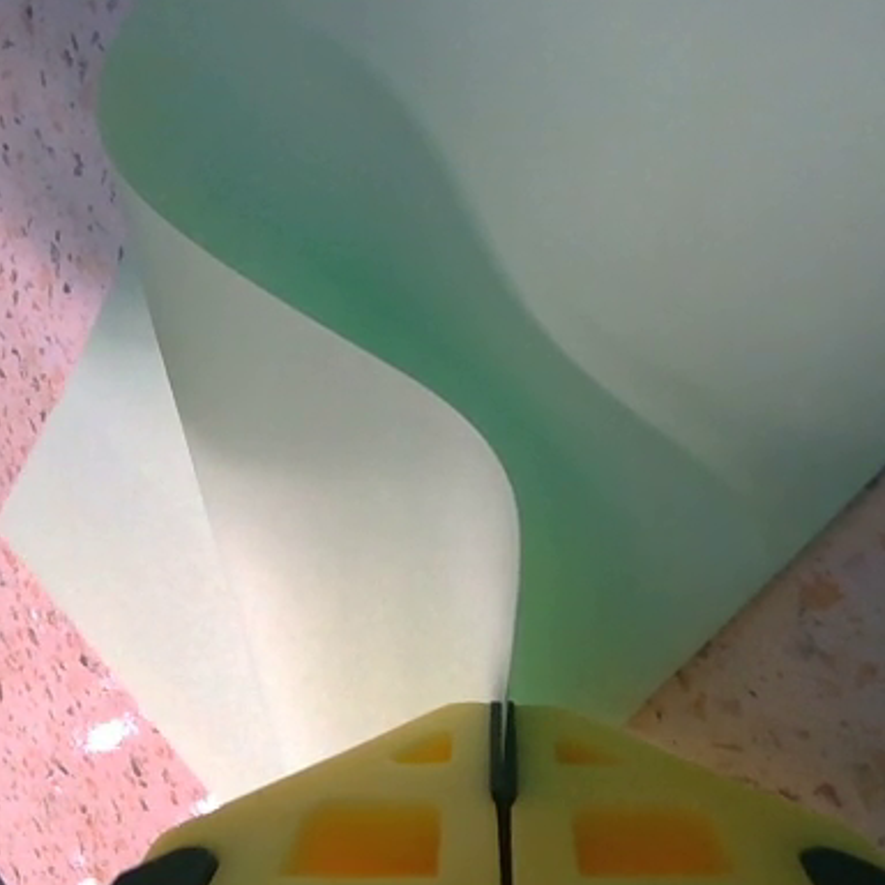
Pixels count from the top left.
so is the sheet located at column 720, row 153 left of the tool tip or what no
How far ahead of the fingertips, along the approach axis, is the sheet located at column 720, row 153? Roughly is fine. about 0.01 metres
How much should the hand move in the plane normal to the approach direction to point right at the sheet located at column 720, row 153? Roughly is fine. 0.02 metres right / 0.06 metres up
